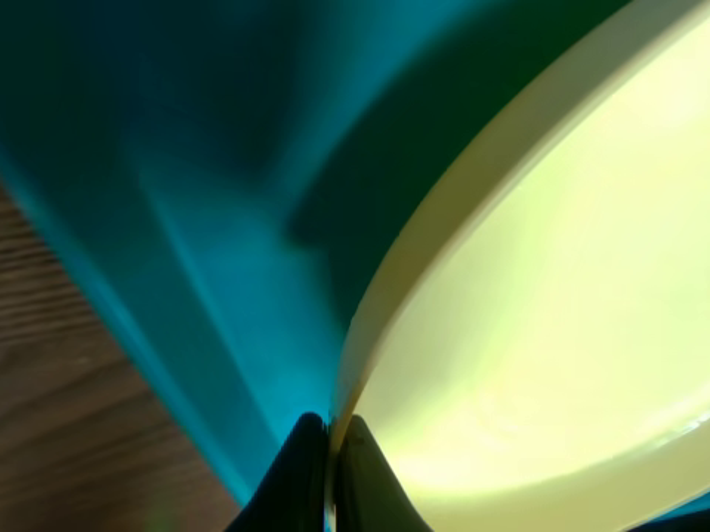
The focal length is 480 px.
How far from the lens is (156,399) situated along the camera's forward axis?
5.54 inches

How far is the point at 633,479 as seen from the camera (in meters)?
0.172

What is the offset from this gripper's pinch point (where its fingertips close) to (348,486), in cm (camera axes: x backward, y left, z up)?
(2.9, -0.5, 0.3)

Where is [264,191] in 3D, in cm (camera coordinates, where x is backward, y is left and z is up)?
(-10.3, 2.0, 1.6)

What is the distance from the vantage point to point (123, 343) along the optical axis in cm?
12.5

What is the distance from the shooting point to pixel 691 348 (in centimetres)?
15.1

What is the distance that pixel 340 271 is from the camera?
120 millimetres

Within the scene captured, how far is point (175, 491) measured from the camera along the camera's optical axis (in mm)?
173

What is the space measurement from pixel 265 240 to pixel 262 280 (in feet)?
0.039

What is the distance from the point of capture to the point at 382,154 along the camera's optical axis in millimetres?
103

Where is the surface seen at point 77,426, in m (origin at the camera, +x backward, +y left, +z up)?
(-0.142, 0.085, -0.049)

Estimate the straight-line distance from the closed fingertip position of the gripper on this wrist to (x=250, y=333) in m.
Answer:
0.043

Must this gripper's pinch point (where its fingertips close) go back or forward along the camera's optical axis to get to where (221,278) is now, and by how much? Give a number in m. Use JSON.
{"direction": "forward", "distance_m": 0.020}

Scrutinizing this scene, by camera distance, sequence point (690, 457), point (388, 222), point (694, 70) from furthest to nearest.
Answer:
point (690, 457)
point (388, 222)
point (694, 70)

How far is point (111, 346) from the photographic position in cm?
12.5

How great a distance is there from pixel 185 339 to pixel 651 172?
0.380 ft

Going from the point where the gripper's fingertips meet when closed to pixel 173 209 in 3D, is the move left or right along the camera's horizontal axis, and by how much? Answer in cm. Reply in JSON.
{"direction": "left", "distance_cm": 3.3}

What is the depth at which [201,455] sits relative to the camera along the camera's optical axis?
162 mm

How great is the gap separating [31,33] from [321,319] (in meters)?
0.087

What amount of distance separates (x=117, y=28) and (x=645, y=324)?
0.477ft

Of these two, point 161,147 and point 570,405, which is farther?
point 570,405

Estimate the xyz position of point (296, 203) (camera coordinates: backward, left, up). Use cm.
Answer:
(-10.6, 1.3, 1.4)

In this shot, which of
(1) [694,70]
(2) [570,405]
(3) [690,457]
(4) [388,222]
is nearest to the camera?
(1) [694,70]

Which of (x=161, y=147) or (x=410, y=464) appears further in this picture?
(x=410, y=464)

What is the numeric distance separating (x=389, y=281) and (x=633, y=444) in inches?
5.57

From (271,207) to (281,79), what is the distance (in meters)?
0.028

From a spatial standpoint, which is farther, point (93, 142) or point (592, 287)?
point (592, 287)
